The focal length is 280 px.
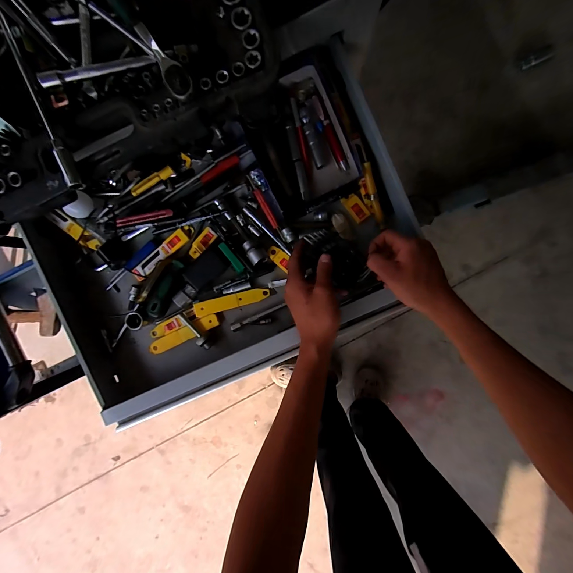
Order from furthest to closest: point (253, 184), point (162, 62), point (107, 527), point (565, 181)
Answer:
1. point (107, 527)
2. point (565, 181)
3. point (253, 184)
4. point (162, 62)

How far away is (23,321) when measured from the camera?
76.6 centimetres

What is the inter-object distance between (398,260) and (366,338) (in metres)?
0.820

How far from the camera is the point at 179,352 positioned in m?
0.490

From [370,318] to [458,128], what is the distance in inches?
39.04

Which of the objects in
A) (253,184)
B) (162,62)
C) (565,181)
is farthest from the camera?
(565,181)

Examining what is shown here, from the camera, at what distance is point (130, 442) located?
1168 millimetres

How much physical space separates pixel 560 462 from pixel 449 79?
1.258 meters

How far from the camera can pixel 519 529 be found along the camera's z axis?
3.698 ft

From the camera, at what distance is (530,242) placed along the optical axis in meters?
1.070

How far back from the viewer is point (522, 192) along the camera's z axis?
97.8 centimetres

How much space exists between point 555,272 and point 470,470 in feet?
2.891

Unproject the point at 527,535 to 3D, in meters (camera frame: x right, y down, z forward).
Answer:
(0.974, 1.004, 1.118)

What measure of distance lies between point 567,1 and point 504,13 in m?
0.183

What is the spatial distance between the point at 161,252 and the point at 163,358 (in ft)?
0.606

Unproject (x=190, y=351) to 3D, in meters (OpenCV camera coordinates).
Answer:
(-0.168, 0.113, 0.484)

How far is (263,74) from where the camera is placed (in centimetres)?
30.0

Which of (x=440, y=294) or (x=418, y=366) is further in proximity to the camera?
(x=418, y=366)

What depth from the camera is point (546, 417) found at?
0.835ft

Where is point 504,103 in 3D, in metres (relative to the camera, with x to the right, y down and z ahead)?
(0.821, -0.688, 1.042)

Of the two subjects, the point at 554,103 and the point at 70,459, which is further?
the point at 70,459

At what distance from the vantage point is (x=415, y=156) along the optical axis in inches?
41.32

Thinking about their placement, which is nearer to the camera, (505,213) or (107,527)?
(505,213)
